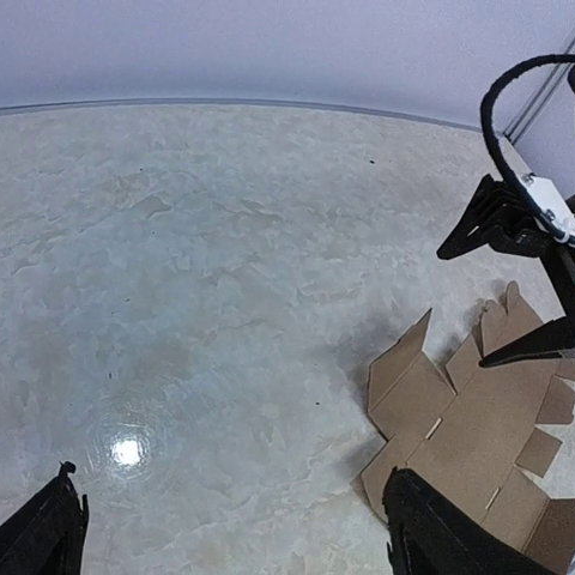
Looking at the gripper, is the plain brown cardboard box at (464,430) off to its left or its right?
(1) right
(2) left
(1) right

Quick one: depth of the plain brown cardboard box at (464,430)?
(1) 36.8cm
(2) 11.6cm
(3) 20.6cm
(4) 6.5cm
(1) 36.8cm

